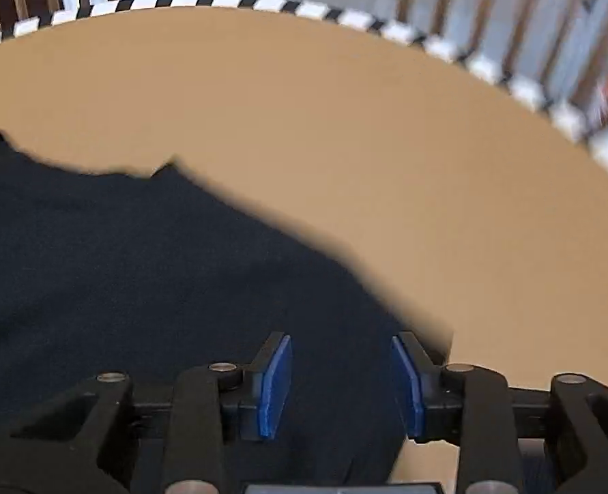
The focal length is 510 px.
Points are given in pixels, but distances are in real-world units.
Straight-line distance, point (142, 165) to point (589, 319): 0.35 m.
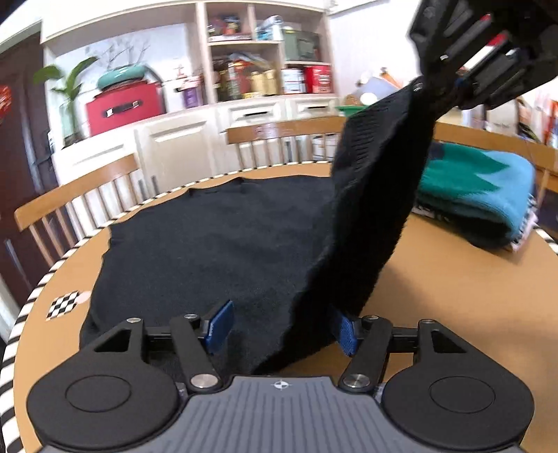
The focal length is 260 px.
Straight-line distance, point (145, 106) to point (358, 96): 1.03 m.
